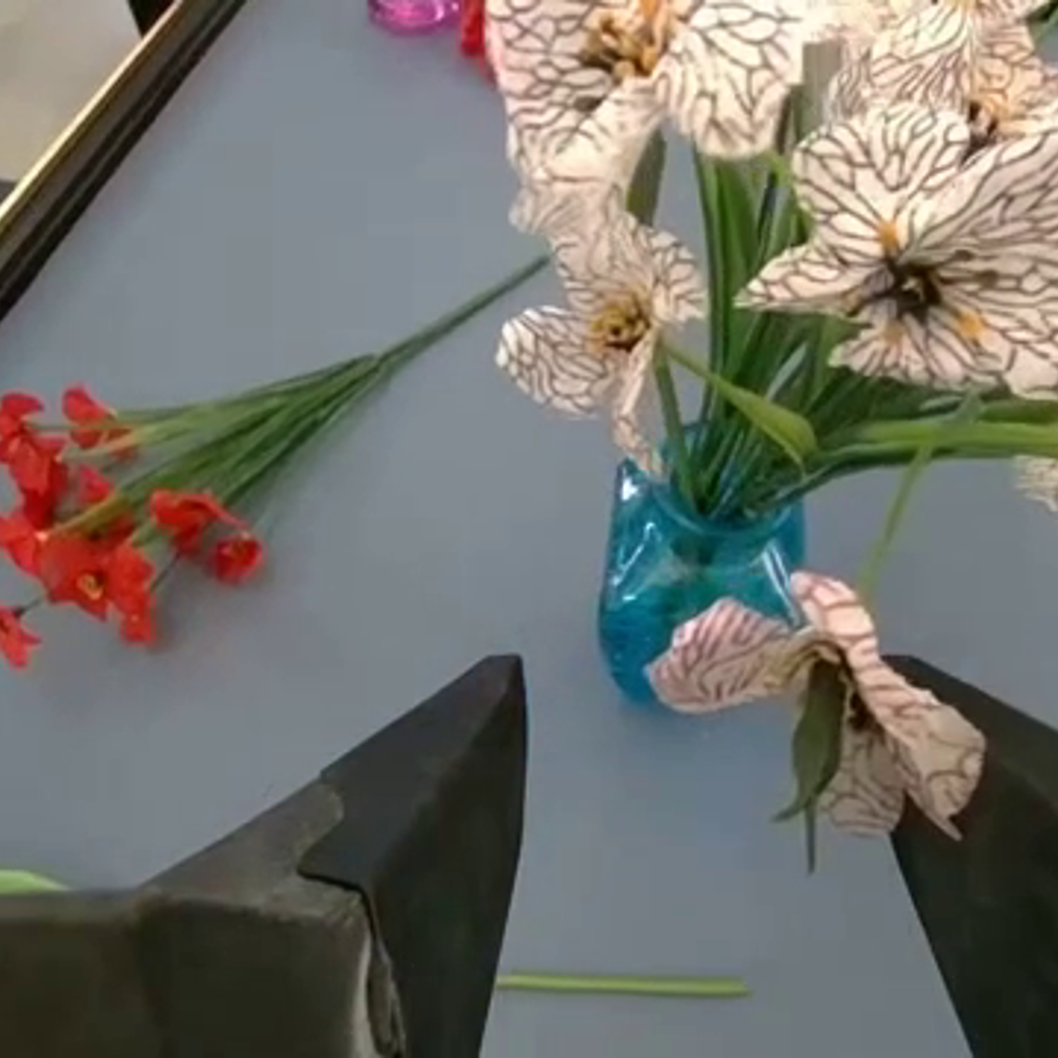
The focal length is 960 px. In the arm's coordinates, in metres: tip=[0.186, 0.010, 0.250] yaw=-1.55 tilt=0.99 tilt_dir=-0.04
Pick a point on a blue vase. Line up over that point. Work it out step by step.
Blue vase: pixel (692, 577)
Spot straight below the gripper: (584, 1049)
Error right in the image: about 0.028 m
Error up in the image: about 0.121 m
Image right, in the arm's axes = (cos(yaw), sin(yaw)) = (cos(-1.55), sin(-1.55)) = (0.021, -1.000)
Image up, in the arm's axes = (-sin(yaw), cos(yaw)) = (1.000, 0.021)
Move = error right * image right + error up * image up = 0.028 * (0.021, -1.000) + 0.121 * (1.000, 0.021) = (0.122, -0.025) m
Target = tip + move = (0.186, 0.010) + (0.122, -0.025) = (0.308, -0.015) m
Length of the move = sqrt(0.122^2 + (-0.025)^2) = 0.125 m
Lined up already (within 0.02 m)? 0.125 >= 0.02, so no
